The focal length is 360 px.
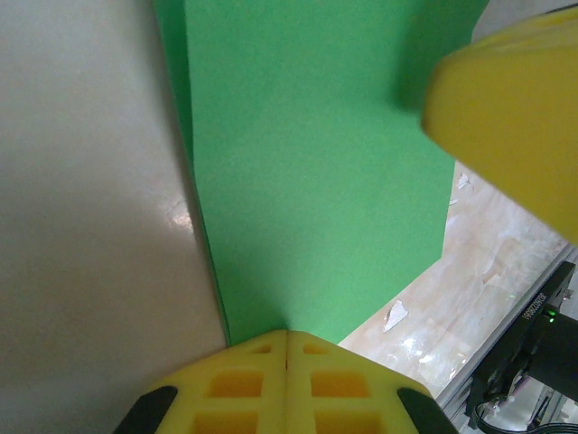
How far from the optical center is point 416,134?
0.10 metres

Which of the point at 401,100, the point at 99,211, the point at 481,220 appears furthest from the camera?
the point at 481,220

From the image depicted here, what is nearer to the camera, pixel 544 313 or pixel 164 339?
pixel 164 339

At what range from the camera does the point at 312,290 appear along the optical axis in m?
0.10

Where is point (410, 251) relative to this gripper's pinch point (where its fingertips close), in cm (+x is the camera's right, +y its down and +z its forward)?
(4.4, -2.3, 3.1)

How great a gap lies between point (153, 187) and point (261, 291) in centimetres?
3.6

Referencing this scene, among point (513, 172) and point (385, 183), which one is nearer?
point (513, 172)

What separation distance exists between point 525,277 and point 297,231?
0.844 feet

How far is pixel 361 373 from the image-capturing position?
0.07 metres

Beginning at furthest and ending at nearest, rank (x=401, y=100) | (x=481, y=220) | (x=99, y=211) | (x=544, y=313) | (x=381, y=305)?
(x=544, y=313) → (x=481, y=220) → (x=381, y=305) → (x=401, y=100) → (x=99, y=211)

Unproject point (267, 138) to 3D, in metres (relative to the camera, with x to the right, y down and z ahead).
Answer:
(-0.003, -0.016, 0.069)

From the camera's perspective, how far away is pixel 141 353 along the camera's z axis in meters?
0.07

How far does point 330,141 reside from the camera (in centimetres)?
8.0

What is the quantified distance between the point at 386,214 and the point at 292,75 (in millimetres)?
55

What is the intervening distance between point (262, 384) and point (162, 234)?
3.5 cm

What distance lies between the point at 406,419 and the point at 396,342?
96 mm

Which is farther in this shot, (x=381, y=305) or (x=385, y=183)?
(x=381, y=305)

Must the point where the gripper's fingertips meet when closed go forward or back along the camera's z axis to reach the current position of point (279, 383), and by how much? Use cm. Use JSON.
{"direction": "back", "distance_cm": 2.8}

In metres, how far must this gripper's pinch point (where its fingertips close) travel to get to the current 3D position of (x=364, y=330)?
0.04

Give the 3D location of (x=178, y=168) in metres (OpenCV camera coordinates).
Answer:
(-0.018, -0.009, 0.060)

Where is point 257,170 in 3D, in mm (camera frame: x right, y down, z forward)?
(-5, -10, 70)

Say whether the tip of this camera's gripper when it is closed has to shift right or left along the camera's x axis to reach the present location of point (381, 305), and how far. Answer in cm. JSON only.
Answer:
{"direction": "right", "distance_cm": 3.4}

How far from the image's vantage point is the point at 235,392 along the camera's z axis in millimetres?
74

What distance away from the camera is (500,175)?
0.06m

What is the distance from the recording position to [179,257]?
6.6 cm

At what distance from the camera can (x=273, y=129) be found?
0.07 meters

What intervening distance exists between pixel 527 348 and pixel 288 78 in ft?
1.11
